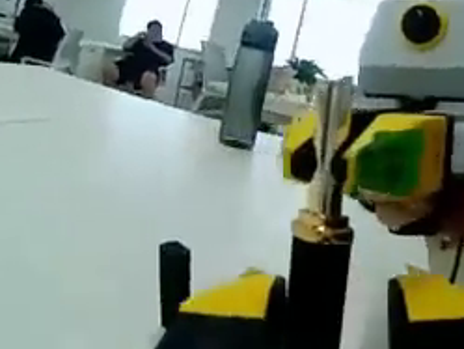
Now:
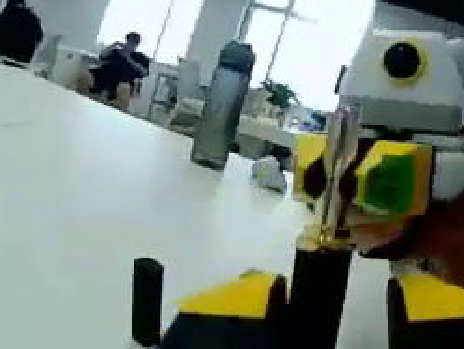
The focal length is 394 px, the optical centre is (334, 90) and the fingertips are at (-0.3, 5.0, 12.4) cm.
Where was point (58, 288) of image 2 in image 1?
[83, 278]
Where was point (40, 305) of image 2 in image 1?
[63, 296]
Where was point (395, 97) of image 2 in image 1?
[416, 64]
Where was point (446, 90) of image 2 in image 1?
out of view
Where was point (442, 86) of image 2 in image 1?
out of view
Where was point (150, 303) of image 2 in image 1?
[175, 287]
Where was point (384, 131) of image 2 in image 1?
[406, 101]
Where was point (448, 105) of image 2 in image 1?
out of view
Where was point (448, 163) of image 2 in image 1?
out of view
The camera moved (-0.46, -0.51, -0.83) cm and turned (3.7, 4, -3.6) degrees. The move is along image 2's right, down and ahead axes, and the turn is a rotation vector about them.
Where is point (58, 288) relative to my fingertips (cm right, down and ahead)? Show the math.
Same point in image 1: (83, 278)
Lens distortion: too large to triangulate
Depth by eye ≈ 18.0 cm
Right of the camera ≈ -17.5 cm
Down from the camera ≈ 12.6 cm
From the fingertips = (right, down, depth) - fingertips = (-17.5, 12.6, 18.0) - (-0.3, 5.0, 12.4) = (-17.2, 7.6, 5.6) cm
Is that point where the fingertips would close? no
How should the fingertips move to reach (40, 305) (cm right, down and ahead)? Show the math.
Same point in image 1: (63, 296)
Lens distortion: too large to triangulate
Depth by eye ≈ 15.3 cm
Right of the camera ≈ -17.0 cm
Down from the camera ≈ 12.4 cm
From the fingertips = (right, down, depth) - fingertips = (-17.0, 12.4, 15.3) - (-0.3, 5.0, 12.4) = (-16.7, 7.4, 2.9) cm
Is that point where the fingertips would close? no
